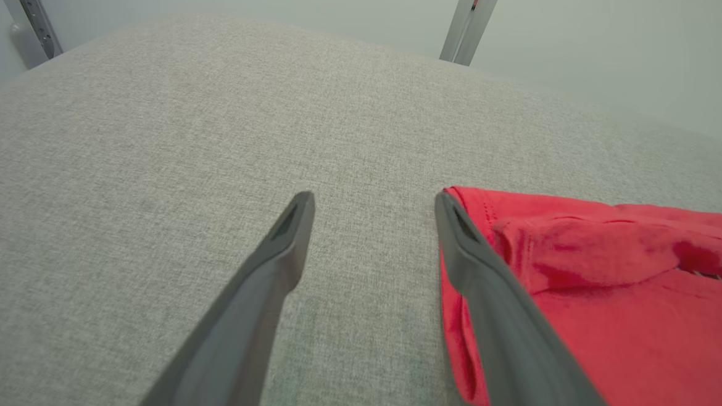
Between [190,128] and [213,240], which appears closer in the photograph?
[213,240]

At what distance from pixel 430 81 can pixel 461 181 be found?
15.2 cm

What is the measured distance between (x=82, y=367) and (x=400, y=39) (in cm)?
73.7

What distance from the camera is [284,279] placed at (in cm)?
7.9

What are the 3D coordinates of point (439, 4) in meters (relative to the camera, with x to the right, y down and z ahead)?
(0.167, -0.426, 0.608)

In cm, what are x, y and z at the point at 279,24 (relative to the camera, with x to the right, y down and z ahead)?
(-10.2, -22.5, 36.4)

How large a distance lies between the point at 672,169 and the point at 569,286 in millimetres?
236

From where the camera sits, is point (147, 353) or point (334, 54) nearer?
point (147, 353)

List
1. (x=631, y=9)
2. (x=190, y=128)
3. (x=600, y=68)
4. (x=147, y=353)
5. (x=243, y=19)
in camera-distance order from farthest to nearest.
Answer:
(x=600, y=68)
(x=631, y=9)
(x=243, y=19)
(x=190, y=128)
(x=147, y=353)

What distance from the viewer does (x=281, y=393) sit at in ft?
0.412

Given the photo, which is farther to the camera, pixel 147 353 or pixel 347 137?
pixel 347 137

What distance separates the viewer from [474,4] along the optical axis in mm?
605

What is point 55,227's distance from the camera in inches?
5.84

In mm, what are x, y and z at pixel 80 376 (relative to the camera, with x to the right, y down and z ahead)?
(-112, 70, 118)

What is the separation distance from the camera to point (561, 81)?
69.1 centimetres

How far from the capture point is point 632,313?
0.160 metres

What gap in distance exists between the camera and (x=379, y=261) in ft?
0.537

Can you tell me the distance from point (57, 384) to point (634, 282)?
0.277m

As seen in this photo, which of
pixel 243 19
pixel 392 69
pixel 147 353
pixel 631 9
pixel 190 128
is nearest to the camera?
pixel 147 353

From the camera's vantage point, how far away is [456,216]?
0.092 meters

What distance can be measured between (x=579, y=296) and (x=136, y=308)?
220 millimetres

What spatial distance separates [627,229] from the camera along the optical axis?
0.503ft

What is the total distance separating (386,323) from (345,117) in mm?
158
